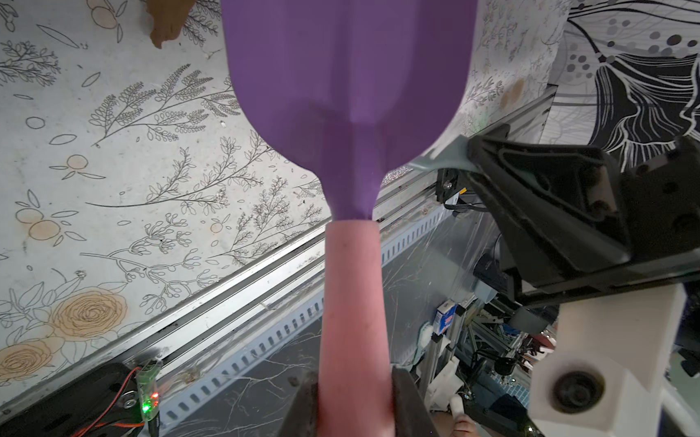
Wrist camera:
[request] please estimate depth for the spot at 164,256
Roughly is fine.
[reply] The depth is 8 inches.
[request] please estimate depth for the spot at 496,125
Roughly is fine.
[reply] The depth is 19 inches.
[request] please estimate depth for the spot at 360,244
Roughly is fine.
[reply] The depth is 3 inches.
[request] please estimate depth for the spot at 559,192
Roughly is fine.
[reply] The depth is 6 inches.
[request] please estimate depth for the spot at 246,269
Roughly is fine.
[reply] The depth is 10 inches.
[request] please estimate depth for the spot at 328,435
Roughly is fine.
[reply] The depth is 3 inches.
